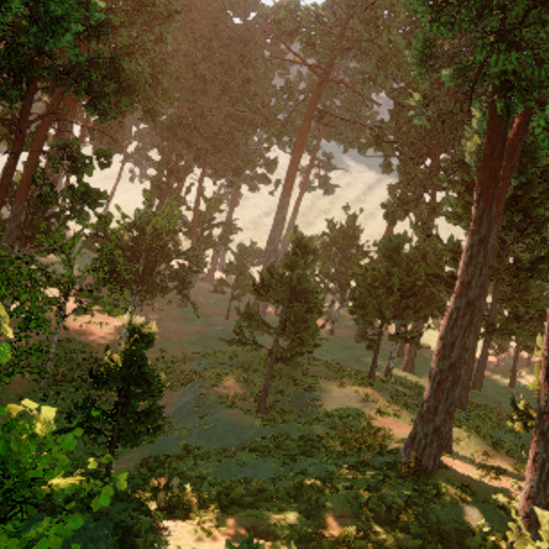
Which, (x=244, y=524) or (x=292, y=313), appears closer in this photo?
(x=244, y=524)

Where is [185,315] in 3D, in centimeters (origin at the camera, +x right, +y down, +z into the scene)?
(-692, 308, 4728)

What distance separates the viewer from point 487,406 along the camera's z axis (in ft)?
119

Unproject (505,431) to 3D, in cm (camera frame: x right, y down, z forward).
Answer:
(935, 625, 2282)

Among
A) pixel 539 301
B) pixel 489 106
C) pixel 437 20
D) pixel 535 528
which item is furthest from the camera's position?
pixel 539 301

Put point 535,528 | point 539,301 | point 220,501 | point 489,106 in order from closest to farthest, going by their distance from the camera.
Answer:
point 535,528
point 220,501
point 489,106
point 539,301

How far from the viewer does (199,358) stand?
1476 inches

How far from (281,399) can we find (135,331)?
61.0ft

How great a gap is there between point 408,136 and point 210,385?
2499 centimetres

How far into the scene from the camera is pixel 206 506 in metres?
13.6

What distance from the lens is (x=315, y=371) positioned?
33.1 m

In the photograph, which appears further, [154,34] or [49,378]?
[154,34]

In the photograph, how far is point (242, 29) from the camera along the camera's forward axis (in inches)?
2104

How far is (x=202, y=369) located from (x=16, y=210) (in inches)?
534

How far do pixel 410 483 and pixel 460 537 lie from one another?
185 centimetres

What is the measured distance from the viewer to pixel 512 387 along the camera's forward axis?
45292 mm

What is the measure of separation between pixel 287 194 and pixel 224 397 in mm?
19665

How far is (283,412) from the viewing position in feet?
93.4

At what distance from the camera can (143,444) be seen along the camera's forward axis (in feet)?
81.1

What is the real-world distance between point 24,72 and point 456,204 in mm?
23040

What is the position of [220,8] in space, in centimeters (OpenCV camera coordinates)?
(-484, -2489, 5191)

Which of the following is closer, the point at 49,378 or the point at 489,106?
the point at 489,106

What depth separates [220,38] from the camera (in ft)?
157
